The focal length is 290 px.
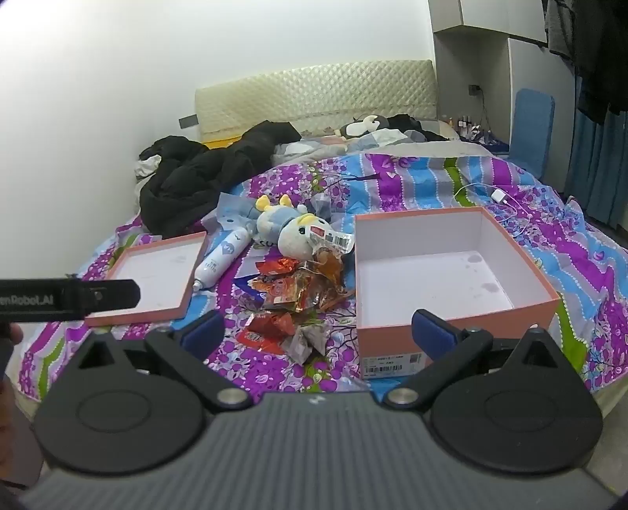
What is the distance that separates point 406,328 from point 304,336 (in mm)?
178

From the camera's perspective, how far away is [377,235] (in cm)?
66.1

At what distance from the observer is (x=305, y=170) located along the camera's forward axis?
3.216 feet

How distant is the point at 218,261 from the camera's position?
69.0 cm

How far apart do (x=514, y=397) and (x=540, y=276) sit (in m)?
0.453

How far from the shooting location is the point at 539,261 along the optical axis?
55.3 centimetres

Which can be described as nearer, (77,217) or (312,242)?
(312,242)

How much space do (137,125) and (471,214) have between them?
2.316 meters

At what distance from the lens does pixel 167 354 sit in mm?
69

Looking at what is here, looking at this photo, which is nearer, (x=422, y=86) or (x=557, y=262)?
(x=557, y=262)

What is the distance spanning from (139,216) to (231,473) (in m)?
1.346

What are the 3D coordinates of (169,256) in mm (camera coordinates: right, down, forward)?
(-462, 45, 821)

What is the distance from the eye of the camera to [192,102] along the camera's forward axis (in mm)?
2020

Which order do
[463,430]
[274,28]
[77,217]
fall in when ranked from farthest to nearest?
[274,28] > [77,217] > [463,430]

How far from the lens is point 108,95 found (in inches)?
55.69

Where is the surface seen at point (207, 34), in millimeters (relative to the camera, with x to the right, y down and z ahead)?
(-880, -1637, 1737)

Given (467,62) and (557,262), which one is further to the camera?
(467,62)

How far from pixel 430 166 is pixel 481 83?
1617 mm

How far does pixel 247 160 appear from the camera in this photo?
3.212 feet

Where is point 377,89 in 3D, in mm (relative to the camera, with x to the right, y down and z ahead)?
(432, -1127, 1916)

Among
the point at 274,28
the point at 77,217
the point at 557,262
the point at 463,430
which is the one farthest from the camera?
the point at 274,28

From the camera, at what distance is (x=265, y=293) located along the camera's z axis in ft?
1.867

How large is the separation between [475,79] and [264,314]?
2.384 meters
